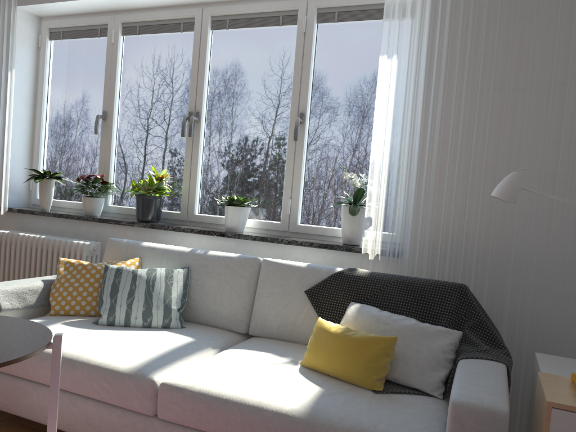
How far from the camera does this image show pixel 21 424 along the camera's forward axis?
2346 millimetres

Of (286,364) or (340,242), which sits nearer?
(286,364)

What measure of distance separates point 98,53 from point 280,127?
1.65 m

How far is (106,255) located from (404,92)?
1.94 meters

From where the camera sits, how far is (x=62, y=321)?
2.48m

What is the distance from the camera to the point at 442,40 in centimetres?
250

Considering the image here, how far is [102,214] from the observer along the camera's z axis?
3736 mm

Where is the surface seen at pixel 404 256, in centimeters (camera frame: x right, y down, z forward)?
(60, 17, 259)

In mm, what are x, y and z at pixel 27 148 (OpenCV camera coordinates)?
(-2068, -602, 3956)

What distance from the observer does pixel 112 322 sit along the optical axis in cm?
245

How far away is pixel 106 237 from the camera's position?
3.44 meters

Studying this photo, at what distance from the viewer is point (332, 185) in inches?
121

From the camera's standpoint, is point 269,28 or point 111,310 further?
point 269,28

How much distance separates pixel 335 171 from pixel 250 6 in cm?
123

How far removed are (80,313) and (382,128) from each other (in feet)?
6.07

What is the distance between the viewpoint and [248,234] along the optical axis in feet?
9.82

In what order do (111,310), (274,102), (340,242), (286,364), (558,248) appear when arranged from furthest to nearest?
(274,102) → (340,242) → (111,310) → (558,248) → (286,364)

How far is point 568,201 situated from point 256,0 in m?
2.29

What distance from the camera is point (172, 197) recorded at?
11.6 feet

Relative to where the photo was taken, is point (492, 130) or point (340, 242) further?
point (340, 242)

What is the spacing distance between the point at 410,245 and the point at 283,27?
1638 millimetres

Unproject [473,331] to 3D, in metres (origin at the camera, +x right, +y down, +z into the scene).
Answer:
(0.80, 0.46, 2.16)

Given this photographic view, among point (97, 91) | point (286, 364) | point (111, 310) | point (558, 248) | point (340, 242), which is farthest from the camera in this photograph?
point (97, 91)
